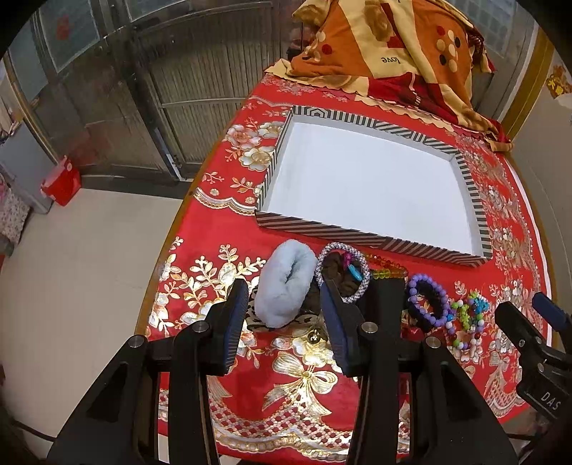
Camera distance of the striped tray at (315,229)? Reply in plain English.
Answer: The camera sees the striped tray at (315,229) at a depth of 0.238 meters.
I'd like the distance from the camera to the pale blue fluffy scrunchie at (286,286). Reply in plain English.
Answer: In this image, the depth of the pale blue fluffy scrunchie at (286,286) is roughly 0.167 meters.
For point (247,51) and the small gold bell at (314,337), how much farther from the camera is the first? Reply in plain English.
Answer: The depth of point (247,51) minus the depth of the small gold bell at (314,337) comes out to 0.397 meters.
is point (146,314) more distant from the lens than point (392,258)
Answer: no
